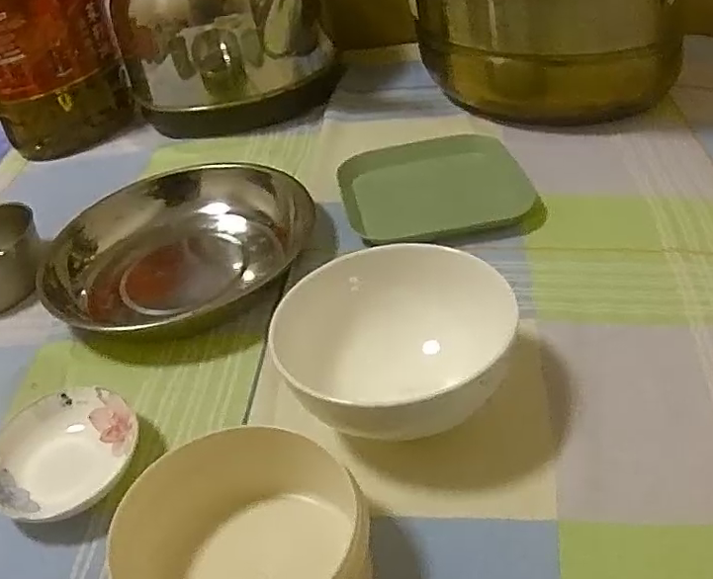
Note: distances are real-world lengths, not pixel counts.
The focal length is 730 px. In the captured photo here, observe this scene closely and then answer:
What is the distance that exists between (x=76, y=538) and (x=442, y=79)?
0.528 m

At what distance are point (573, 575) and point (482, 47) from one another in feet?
1.528

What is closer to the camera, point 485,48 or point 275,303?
point 275,303

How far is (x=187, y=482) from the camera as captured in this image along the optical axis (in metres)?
0.347

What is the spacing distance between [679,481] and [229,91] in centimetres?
56.2

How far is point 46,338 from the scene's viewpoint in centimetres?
52.7

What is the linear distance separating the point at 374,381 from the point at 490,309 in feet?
0.251

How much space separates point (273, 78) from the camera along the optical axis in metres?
0.724

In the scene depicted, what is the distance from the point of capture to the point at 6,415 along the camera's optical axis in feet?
1.527

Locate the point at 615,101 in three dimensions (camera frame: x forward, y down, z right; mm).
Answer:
(619, -176, 228)

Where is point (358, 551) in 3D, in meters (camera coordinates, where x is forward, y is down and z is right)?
(0.290, 0.107, 0.002)

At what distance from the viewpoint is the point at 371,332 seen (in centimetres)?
41.6

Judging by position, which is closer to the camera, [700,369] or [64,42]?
[700,369]

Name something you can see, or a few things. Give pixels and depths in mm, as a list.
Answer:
- cream bowl (240, 554): 345 mm
- small flowered dish (57, 451): 426 mm
- steel plate (177, 245): 580 mm
- white bowl (395, 336): 413 mm

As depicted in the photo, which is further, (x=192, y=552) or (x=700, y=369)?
(x=700, y=369)

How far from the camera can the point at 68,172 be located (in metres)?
0.752

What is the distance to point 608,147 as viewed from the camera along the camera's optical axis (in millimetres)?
615

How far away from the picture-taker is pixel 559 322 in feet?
1.480
